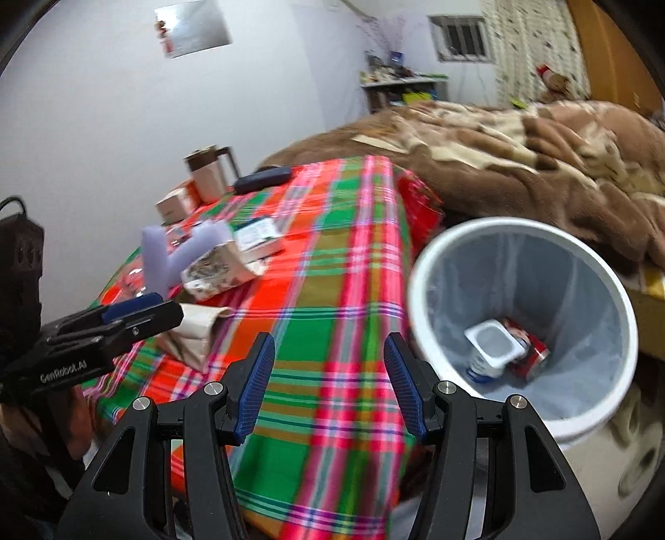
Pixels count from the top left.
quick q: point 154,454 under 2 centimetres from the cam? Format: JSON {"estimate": false}
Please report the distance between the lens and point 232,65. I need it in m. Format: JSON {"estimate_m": 1.009}
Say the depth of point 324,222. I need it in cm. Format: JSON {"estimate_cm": 34.2}
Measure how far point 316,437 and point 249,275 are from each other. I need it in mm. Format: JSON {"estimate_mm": 174}
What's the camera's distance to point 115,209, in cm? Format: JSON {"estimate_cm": 82.1}
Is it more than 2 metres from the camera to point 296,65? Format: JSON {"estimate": false}
